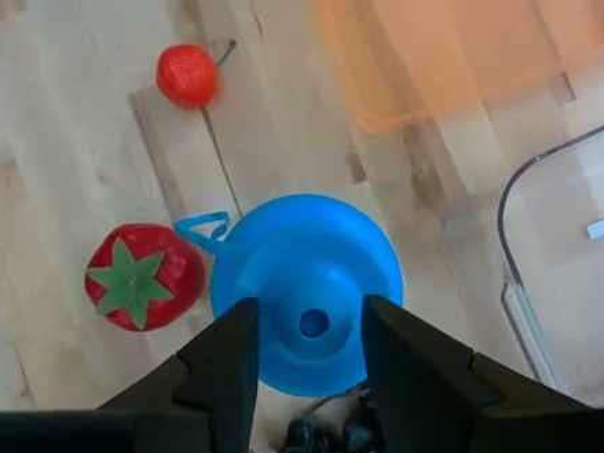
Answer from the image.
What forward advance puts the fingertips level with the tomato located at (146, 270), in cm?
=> 12.4cm in the pointing direction.
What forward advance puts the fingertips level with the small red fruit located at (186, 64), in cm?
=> 19.1cm in the pointing direction.
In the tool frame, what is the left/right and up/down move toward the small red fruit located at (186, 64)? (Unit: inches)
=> Shift 2.6in to the left and 2.5in up.
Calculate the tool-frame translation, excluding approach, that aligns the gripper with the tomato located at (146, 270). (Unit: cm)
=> You'd move 8.1cm to the left and 4.1cm down.
